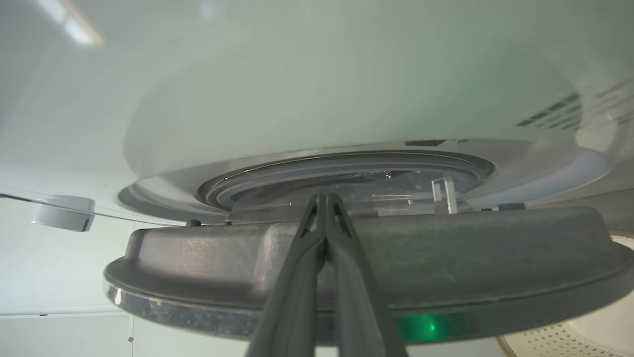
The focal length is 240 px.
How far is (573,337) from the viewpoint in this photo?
0.38 meters

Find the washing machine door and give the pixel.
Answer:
[445, 258]

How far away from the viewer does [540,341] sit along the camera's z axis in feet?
1.36
